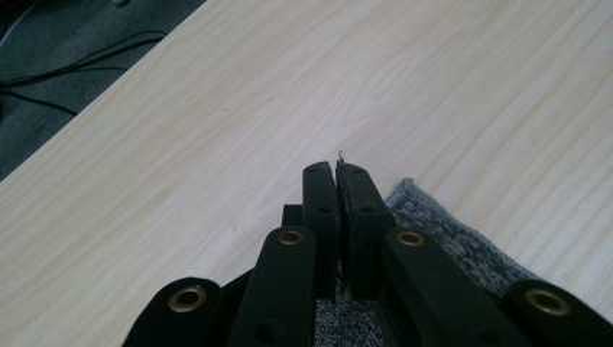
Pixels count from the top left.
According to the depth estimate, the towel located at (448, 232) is 16.6 cm from the camera.
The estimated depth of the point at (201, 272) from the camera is 18.9 cm.
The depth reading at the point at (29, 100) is 121.8 cm.
